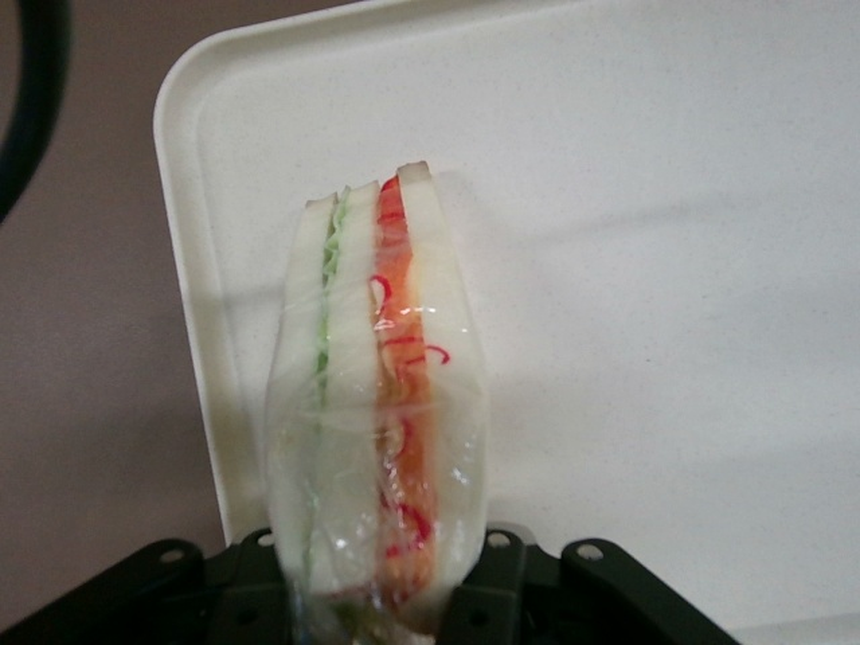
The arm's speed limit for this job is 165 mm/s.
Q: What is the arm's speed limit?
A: The arm's speed limit is 165 mm/s.
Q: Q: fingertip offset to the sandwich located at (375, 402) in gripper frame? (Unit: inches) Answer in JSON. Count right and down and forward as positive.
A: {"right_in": 0.0, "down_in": -1.8, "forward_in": -1.8}
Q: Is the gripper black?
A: Yes, the gripper is black.
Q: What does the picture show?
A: A black gripper holds a sandwich in clear wrapping over a white tray on a brownish surface.
